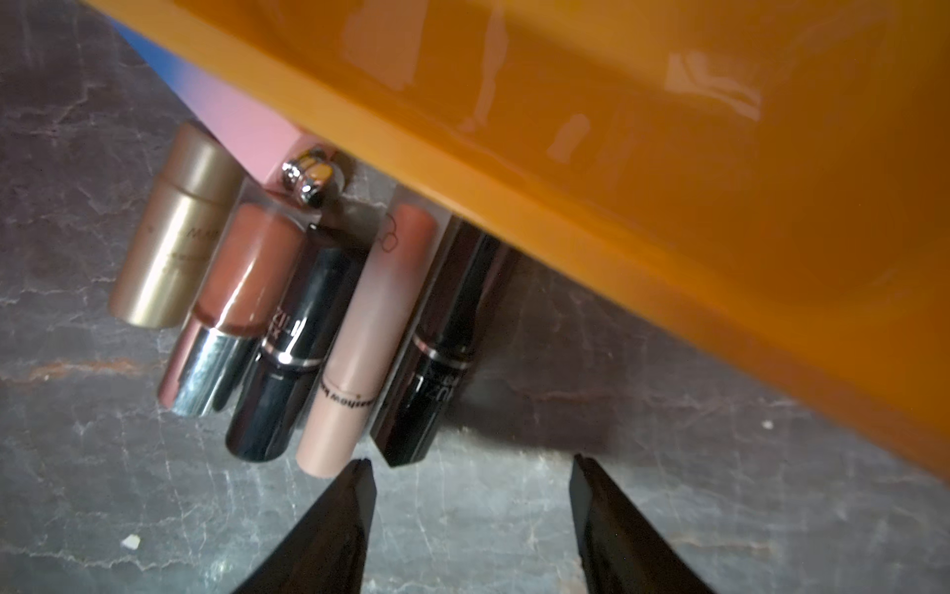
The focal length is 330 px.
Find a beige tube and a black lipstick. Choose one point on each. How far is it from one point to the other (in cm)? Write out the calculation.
Beige tube: pixel (401, 256), depth ≈ 9.8 cm
Black lipstick: pixel (305, 324), depth ≈ 10.3 cm
Offset in the image plane ≈ 3.6 cm
Depth offset = 10.3 - 9.8 = 0.5 cm
Straight-line distance = √(offset in the image plane² + depth offset²) = √(3.6² + 0.5²) = 3.6 cm
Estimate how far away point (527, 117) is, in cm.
10.0
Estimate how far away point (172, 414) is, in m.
0.14
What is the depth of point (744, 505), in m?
0.11
